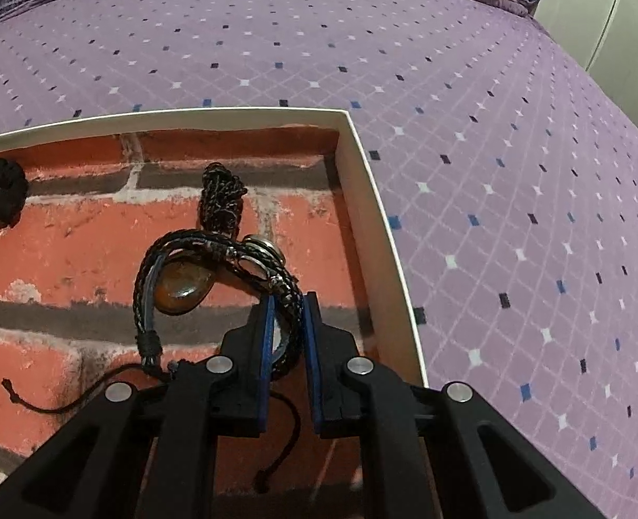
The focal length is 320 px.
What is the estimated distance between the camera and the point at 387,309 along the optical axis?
0.12 m

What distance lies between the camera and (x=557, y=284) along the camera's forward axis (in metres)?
0.16

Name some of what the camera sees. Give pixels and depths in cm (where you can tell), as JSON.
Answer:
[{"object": "purple dotted bedspread", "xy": [493, 151], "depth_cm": 21.4}, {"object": "amber pendant", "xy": [181, 290], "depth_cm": 12.3}, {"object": "black braided leather bracelet", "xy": [199, 266]}, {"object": "dark cord", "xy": [221, 199]}, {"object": "white-rimmed tray", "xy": [368, 182], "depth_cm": 13.7}]

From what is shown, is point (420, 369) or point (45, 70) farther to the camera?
point (45, 70)

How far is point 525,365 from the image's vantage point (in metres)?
0.14

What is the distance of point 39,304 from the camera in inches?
4.33

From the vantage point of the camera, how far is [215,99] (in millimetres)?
195

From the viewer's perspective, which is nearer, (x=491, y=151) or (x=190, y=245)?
(x=190, y=245)

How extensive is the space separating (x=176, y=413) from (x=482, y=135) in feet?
0.86

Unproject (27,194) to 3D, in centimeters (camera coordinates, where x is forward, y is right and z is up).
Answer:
(13.4, -17.4, 3.4)

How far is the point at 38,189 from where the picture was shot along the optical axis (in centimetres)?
13.8

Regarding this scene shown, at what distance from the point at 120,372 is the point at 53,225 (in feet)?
0.30

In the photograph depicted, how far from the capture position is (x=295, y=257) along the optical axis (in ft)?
0.48

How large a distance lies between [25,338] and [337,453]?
0.14 meters

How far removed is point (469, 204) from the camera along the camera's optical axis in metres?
0.18

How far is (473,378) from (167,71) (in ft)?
0.95

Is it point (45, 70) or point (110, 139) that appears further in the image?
point (45, 70)

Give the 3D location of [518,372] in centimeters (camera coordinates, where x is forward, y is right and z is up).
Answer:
(13.3, 10.1, -5.9)
